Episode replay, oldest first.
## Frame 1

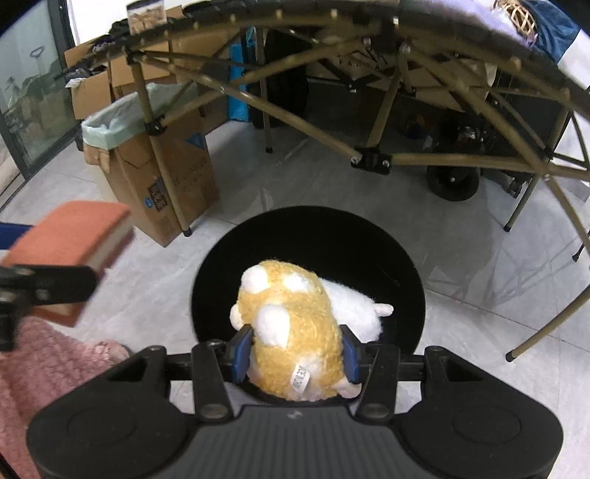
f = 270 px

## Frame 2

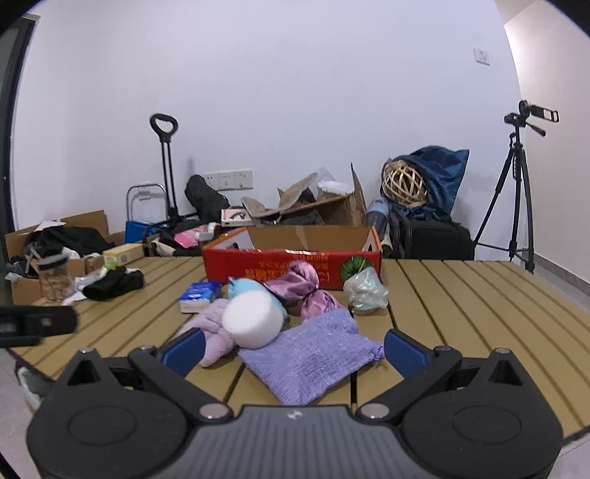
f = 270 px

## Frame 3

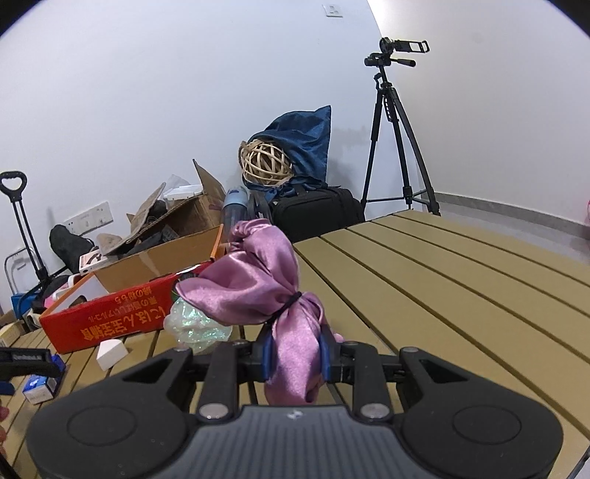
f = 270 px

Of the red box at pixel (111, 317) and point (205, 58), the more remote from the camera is point (205, 58).
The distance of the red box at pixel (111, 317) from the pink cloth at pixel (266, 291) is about 309 mm.
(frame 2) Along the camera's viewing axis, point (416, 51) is 920 mm out.
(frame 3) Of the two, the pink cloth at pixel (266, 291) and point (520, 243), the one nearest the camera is the pink cloth at pixel (266, 291).
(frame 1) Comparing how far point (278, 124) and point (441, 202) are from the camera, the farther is point (278, 124).
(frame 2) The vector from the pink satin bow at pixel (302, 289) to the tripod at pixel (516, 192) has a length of 1017 mm.
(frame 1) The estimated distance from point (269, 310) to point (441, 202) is 784 mm.
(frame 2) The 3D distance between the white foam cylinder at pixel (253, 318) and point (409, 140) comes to 1156 mm.
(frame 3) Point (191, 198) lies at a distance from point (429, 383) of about 663 mm.
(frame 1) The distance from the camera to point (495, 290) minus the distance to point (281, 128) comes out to -453 mm.
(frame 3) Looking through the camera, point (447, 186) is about 2202 mm away.
